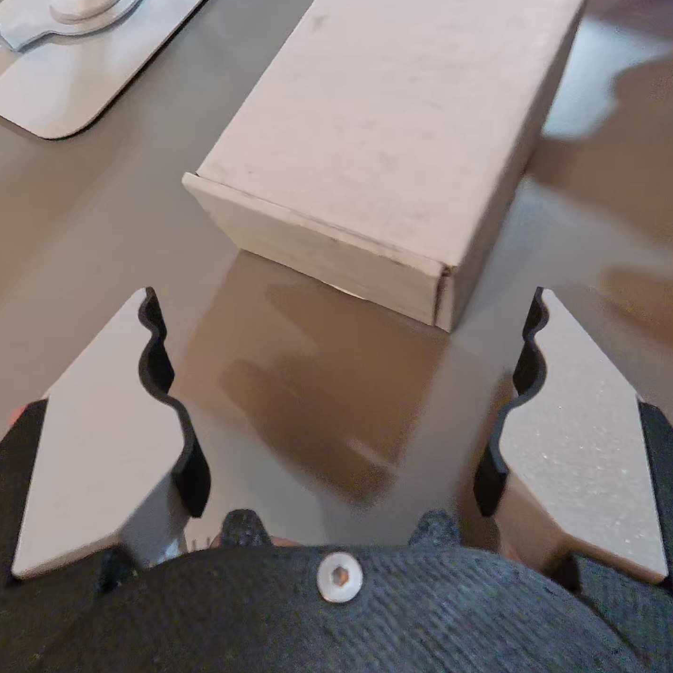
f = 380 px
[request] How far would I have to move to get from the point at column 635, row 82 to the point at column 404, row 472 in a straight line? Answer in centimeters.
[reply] 21.8
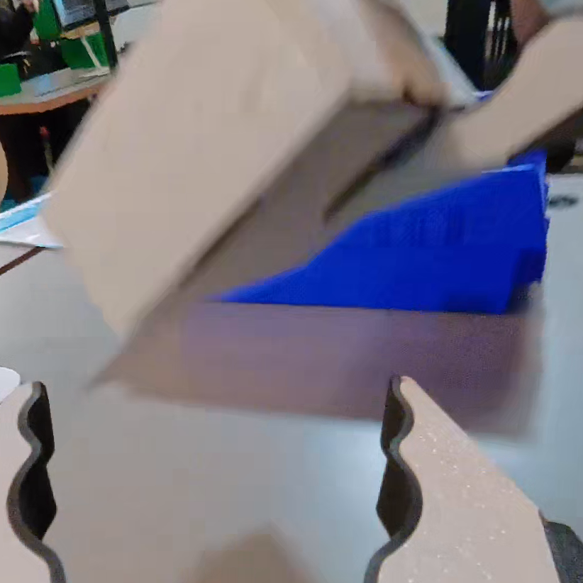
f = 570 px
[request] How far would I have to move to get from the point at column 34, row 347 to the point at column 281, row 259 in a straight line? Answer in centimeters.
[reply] 30.8
